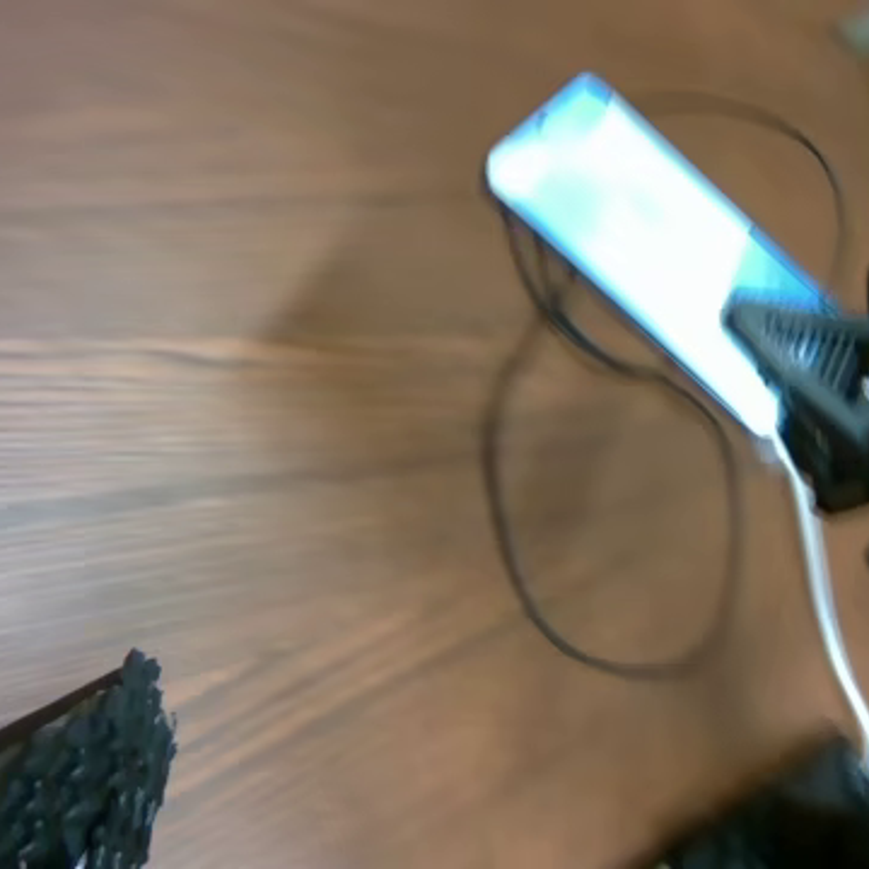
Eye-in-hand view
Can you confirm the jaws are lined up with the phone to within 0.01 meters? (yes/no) No.
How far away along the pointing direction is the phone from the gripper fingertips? About 0.281 meters.
